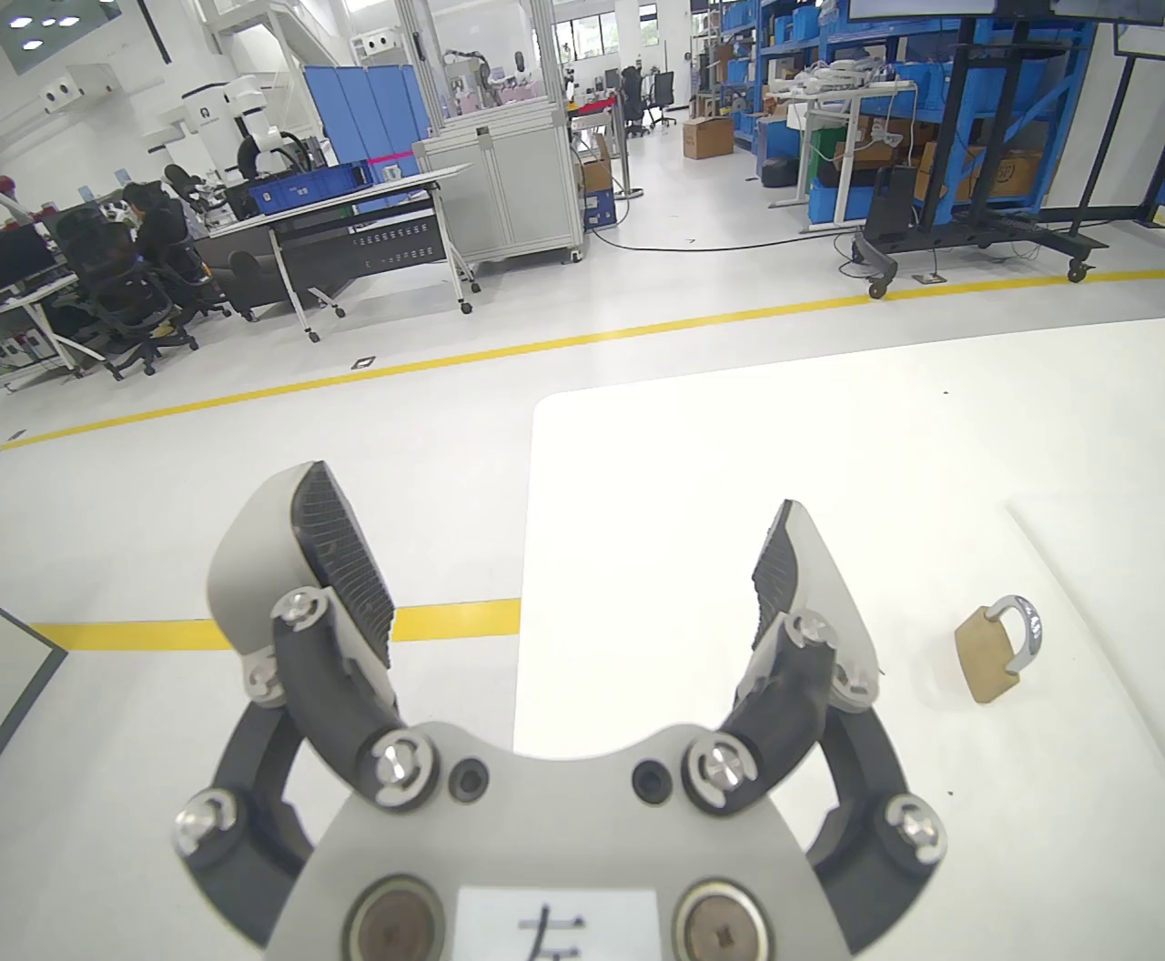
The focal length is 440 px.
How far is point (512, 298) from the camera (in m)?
2.829
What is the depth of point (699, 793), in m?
0.056
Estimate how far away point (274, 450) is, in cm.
197.4
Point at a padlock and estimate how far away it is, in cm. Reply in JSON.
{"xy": [988, 662], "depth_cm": 22.3}
